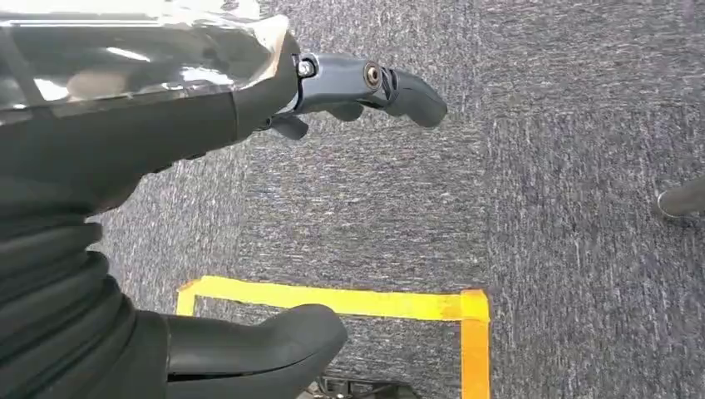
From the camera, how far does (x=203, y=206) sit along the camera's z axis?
2.008 feet

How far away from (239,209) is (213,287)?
0.130 meters

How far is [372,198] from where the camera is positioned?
53.7cm

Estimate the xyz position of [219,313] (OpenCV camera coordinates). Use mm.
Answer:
(-203, 173, 556)

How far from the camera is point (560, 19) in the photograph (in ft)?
1.729

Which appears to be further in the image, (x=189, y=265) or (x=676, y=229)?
(x=189, y=265)

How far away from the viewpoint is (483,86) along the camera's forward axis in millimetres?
534

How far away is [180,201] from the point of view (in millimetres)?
627

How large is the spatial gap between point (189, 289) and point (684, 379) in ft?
2.139

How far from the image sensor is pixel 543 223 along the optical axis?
0.467m

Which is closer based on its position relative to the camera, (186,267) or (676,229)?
(676,229)

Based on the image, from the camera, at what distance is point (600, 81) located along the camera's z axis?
491 mm

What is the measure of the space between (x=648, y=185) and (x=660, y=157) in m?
0.041

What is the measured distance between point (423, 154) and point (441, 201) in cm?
7.6

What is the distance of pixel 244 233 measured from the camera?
57.9cm

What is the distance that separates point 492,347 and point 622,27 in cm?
47.5

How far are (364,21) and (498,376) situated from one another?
576mm

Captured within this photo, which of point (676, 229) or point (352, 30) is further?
point (352, 30)

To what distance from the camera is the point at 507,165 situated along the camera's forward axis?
0.497m

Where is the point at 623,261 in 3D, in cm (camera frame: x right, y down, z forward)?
(32.8, 7.2, 43.2)

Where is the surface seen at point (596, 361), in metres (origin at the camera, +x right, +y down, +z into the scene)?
(0.284, 0.185, 0.415)
